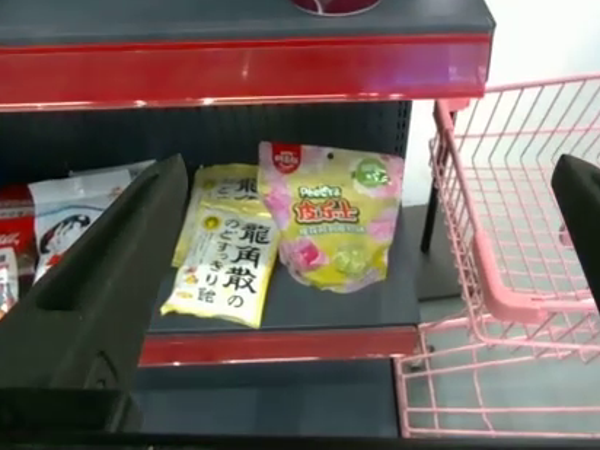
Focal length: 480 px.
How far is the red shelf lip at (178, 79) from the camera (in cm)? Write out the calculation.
True span ≈ 3.9 cm
Edges: (177, 43), (179, 105)
Apparent span = √((179 - 177)² + (105 - 43)²) = 62 px
Depth = focal length × true span / apparent span = 480 × 3.9 / 62 = 30.2 cm
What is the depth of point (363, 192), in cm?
54.1
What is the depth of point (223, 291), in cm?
61.7
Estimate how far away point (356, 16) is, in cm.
30.2
